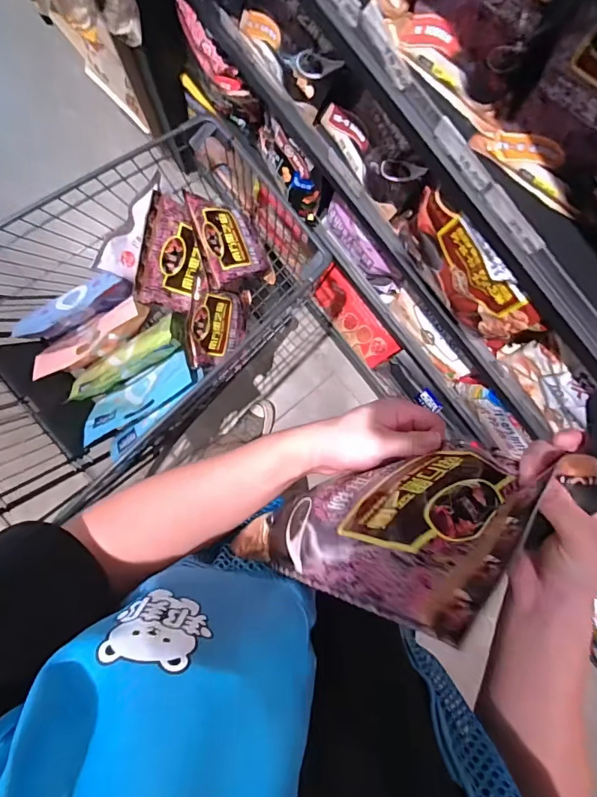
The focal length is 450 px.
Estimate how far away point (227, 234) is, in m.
0.956
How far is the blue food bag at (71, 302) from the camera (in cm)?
91.7
